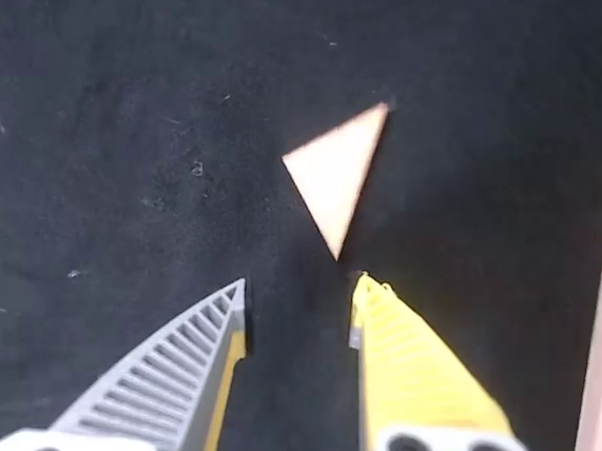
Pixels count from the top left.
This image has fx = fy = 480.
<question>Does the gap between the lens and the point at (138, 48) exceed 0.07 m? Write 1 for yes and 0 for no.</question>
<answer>1</answer>
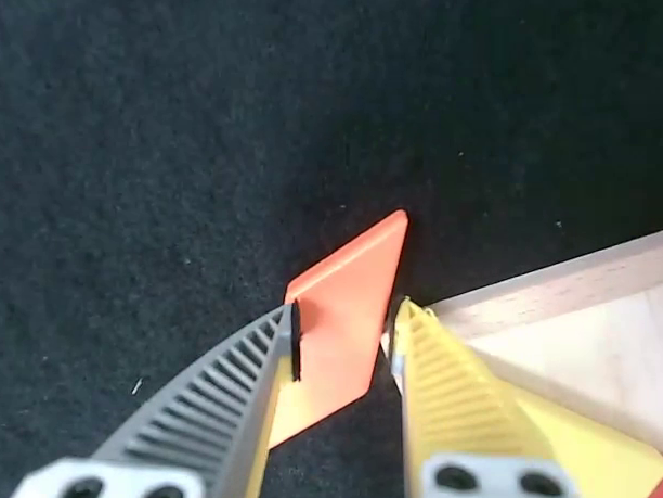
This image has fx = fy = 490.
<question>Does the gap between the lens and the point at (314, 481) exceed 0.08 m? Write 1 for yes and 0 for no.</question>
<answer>1</answer>
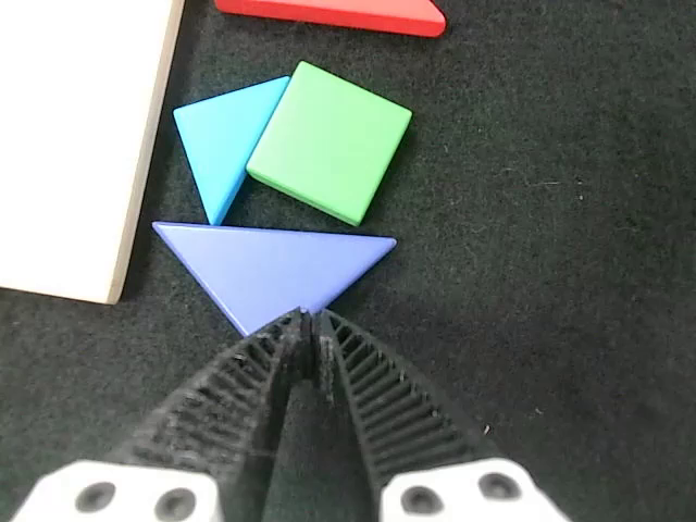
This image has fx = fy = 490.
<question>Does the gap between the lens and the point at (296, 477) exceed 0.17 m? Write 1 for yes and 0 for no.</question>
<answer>0</answer>
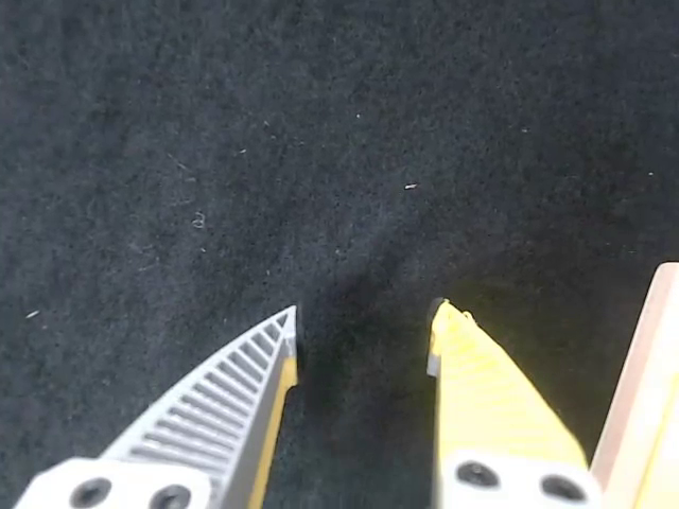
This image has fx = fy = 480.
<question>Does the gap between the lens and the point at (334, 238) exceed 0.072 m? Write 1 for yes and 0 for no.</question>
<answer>1</answer>
